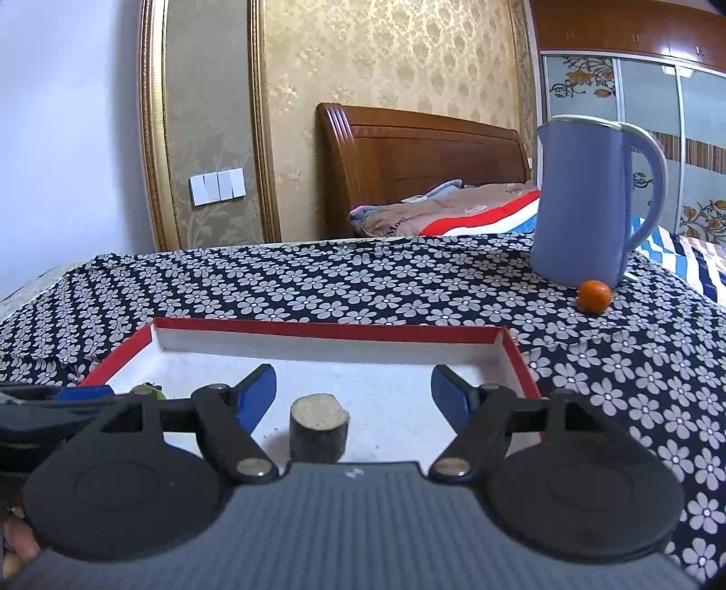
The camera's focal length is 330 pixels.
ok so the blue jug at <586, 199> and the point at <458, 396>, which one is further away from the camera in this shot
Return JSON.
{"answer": "blue jug at <586, 199>"}
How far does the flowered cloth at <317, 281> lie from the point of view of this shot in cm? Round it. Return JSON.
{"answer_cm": 45}
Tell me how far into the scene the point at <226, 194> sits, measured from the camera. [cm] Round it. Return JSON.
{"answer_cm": 98}
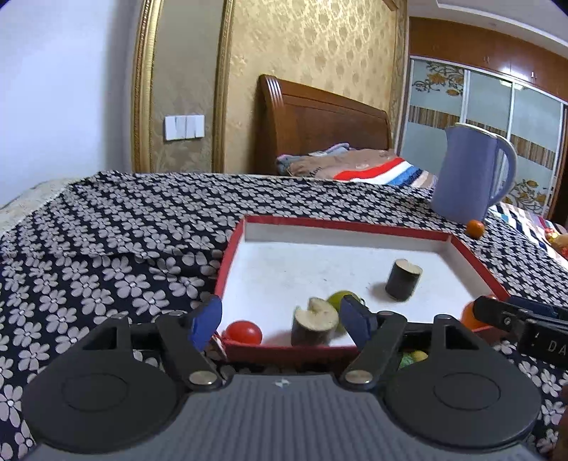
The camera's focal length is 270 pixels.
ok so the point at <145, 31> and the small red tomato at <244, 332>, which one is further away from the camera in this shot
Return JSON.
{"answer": "point at <145, 31>"}
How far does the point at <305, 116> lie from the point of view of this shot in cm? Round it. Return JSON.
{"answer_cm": 138}
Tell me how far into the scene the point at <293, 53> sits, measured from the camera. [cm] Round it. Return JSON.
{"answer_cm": 125}
